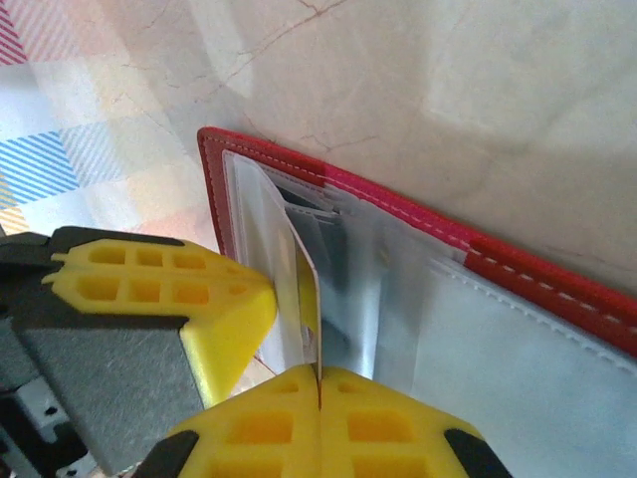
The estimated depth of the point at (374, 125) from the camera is 8 cm.
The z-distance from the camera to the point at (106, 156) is 31 cm.
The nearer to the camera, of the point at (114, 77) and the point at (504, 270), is the point at (504, 270).
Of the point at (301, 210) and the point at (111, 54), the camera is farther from the point at (111, 54).
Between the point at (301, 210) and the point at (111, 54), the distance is 17 cm.
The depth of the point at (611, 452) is 6 cm.
